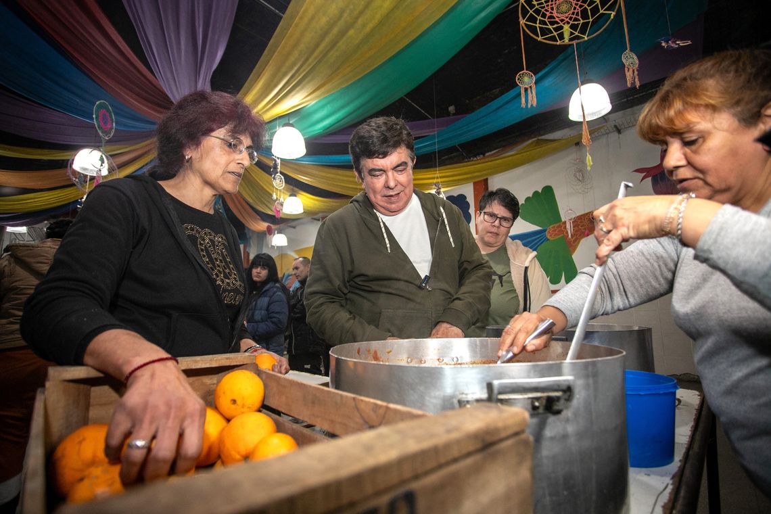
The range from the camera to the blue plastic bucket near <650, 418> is 1.09 meters.
